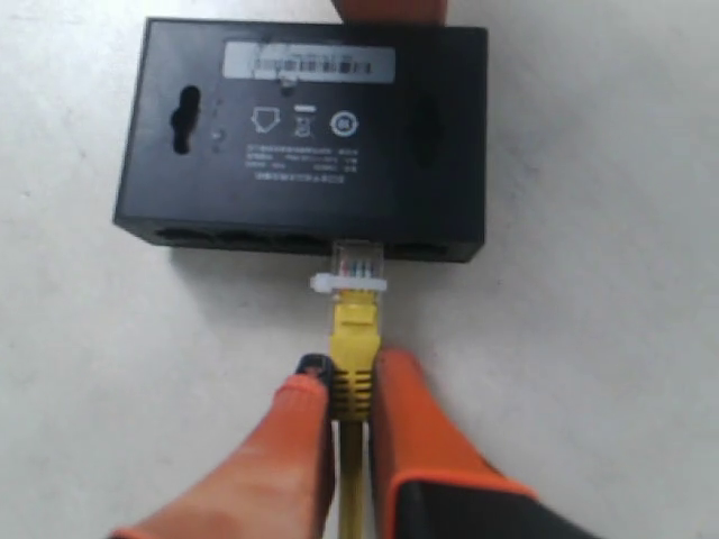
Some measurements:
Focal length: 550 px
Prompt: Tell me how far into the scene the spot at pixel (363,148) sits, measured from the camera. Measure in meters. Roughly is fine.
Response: Looks like 0.13 meters.

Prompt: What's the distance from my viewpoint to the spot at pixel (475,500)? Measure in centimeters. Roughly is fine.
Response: The camera is 7 centimeters from the spot at pixel (475,500).

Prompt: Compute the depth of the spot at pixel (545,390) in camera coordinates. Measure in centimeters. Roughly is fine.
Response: Its depth is about 14 centimeters.

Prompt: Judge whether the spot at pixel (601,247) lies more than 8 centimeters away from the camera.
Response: Yep

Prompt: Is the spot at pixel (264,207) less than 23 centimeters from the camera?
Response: Yep

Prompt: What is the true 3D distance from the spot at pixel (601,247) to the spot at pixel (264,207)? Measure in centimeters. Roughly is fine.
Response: My estimate is 9 centimeters.

